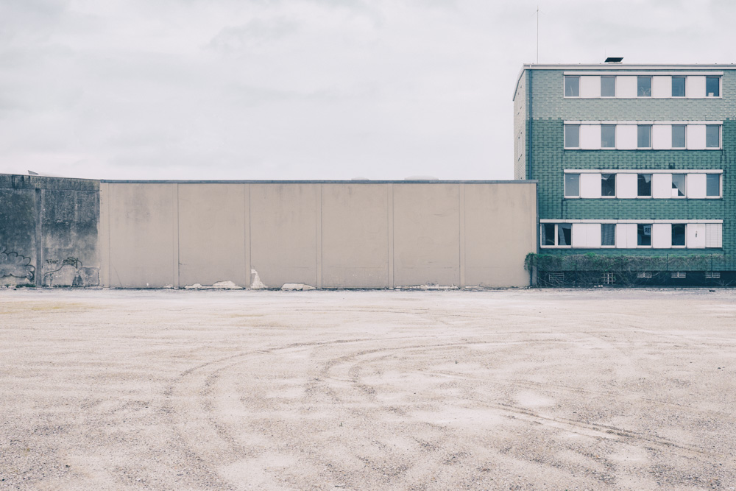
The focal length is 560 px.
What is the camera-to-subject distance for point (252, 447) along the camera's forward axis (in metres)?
4.92

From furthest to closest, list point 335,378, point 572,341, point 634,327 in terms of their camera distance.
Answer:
point 634,327 → point 572,341 → point 335,378

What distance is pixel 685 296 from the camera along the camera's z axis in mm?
22203

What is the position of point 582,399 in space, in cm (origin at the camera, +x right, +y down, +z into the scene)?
(251, 180, 650)

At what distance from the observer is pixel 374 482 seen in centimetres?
418

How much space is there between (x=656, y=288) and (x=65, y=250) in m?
28.1

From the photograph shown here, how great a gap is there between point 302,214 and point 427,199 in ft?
19.7

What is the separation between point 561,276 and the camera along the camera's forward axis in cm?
2859

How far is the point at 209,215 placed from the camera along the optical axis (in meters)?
26.1

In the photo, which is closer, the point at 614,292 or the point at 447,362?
the point at 447,362

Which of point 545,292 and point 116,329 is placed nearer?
point 116,329

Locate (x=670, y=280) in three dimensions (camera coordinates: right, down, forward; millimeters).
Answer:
(16225, 1858, 29844)

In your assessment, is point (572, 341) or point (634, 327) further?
point (634, 327)

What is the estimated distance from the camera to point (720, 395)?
21.7ft

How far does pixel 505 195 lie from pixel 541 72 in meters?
9.85

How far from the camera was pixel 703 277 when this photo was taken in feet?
98.8

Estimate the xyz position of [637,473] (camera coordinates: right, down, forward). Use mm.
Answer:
(2107, 1782, 4340)

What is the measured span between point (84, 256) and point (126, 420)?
2321 centimetres

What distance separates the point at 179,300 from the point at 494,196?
49.3 ft

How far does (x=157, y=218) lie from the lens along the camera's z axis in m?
26.1

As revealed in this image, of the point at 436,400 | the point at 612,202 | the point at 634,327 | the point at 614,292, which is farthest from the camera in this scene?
the point at 612,202

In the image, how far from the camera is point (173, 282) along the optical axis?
2603cm

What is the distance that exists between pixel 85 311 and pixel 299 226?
11877mm
